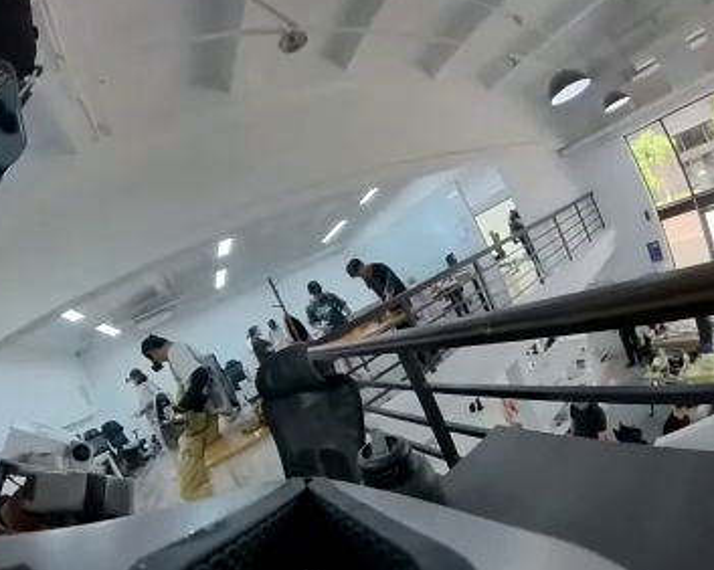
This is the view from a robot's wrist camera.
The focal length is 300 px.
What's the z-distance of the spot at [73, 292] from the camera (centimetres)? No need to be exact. ~180 cm
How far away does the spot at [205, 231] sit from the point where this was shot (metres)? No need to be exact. ~2.41 m
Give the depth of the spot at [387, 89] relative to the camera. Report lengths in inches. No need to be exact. ~142 in
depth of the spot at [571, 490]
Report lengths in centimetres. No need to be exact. ~40 cm
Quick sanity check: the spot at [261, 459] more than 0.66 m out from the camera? yep
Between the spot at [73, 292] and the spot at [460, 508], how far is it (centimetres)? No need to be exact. ~276 cm
